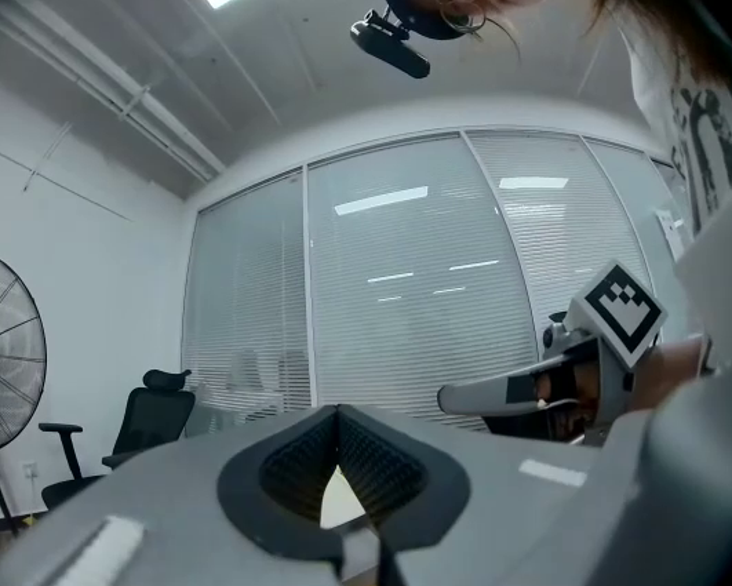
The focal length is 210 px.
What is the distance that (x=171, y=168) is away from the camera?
135.8 cm

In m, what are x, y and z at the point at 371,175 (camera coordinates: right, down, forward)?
(0.048, -0.737, 1.229)

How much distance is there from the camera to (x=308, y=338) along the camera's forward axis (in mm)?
1007

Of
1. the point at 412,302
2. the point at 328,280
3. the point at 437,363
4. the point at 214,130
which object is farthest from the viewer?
the point at 214,130

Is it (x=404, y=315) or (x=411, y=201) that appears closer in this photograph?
(x=404, y=315)

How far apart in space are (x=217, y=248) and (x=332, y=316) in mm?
1071

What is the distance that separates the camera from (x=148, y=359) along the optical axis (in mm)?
922

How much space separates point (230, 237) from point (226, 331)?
2.262 feet

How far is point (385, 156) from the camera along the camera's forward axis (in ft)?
4.11

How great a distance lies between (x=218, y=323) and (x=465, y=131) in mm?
2114

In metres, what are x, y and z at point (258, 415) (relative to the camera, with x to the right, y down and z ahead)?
(-0.599, 0.703, 0.968)

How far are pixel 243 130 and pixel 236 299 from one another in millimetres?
1879

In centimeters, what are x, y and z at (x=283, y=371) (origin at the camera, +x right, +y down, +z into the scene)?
(-44.1, 42.6, 101.3)

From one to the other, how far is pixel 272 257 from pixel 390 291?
2.469 ft

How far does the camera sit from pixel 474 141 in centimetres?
118.1

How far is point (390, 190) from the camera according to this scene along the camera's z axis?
1178mm

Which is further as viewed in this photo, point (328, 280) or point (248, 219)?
point (248, 219)

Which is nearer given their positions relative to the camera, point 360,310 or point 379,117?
point 360,310

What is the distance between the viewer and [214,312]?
46.29 inches

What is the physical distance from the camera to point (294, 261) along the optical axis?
3.824ft

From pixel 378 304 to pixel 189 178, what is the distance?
91.62 inches

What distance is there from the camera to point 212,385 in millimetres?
1050

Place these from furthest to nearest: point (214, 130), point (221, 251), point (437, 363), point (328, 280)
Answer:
point (214, 130) > point (221, 251) > point (328, 280) > point (437, 363)
